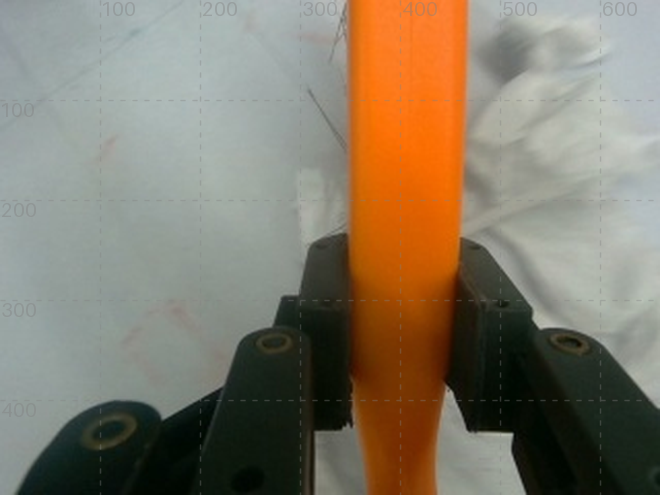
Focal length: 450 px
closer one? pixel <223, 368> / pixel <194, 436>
pixel <194, 436>
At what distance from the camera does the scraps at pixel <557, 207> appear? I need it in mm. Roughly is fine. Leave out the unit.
161
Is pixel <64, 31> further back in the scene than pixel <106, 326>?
yes
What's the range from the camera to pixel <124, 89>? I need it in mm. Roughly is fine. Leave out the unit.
201
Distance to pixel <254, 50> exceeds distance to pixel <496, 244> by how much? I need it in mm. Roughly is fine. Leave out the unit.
34
